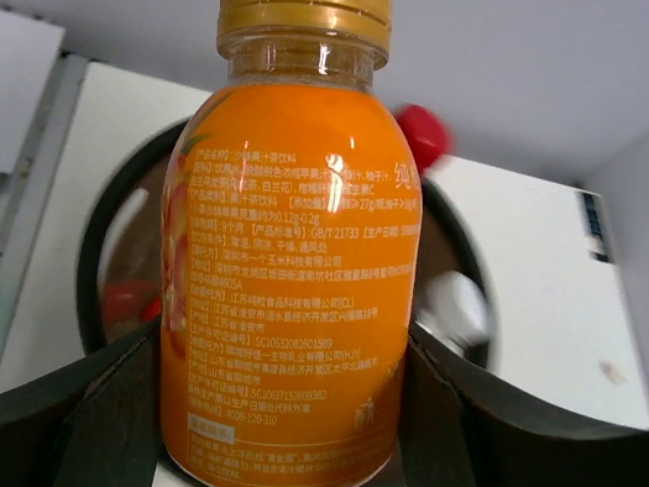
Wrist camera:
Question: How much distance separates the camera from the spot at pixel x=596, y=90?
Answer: About 605 millimetres from the camera.

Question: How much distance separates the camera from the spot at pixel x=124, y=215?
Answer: About 213 millimetres from the camera.

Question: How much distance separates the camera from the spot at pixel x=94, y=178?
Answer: About 460 millimetres from the camera.

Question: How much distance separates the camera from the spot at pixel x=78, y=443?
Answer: About 76 millimetres from the camera.

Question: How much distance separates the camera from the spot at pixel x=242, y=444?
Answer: About 103 millimetres from the camera.

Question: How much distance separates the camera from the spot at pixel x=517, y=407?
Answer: About 78 millimetres from the camera.

